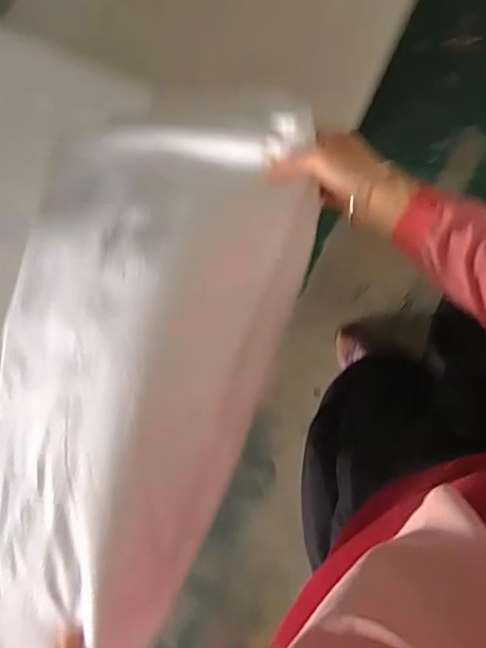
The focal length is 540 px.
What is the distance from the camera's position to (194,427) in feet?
1.46

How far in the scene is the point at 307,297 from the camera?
136.0 centimetres

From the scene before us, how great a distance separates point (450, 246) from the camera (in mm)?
395

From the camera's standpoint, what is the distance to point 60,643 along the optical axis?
442 millimetres

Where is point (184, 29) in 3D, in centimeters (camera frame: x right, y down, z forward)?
(-8.7, -43.9, 76.6)

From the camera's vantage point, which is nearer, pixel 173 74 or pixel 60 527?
pixel 60 527

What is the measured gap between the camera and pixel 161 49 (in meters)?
0.77

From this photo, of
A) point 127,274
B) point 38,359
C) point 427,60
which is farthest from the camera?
point 427,60

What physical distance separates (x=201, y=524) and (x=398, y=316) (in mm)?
878

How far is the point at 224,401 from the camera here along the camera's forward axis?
0.45 meters

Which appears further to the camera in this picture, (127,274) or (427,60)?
(427,60)

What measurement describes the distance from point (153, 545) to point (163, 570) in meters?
0.03

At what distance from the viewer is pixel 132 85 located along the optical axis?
70.8 cm

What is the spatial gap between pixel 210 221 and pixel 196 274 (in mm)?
49

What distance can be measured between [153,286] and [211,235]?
66mm

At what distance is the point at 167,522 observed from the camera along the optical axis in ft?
1.47

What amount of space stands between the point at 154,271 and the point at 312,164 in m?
0.16

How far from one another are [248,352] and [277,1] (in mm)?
605

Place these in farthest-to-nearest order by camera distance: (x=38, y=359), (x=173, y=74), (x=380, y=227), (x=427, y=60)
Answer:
(x=427, y=60) → (x=173, y=74) → (x=38, y=359) → (x=380, y=227)

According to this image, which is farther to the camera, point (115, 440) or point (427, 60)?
point (427, 60)

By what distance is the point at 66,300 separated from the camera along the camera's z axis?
1.764 feet

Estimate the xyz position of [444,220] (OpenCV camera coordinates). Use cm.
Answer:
(15.4, -7.9, 39.0)

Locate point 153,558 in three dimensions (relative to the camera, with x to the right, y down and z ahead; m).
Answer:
(-0.067, 0.179, 0.445)
